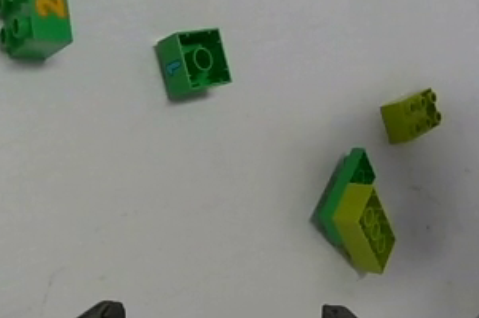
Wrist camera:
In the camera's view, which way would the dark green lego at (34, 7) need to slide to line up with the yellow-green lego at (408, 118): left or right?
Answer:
Right
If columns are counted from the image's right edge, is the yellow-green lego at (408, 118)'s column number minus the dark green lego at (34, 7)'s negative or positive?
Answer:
Negative
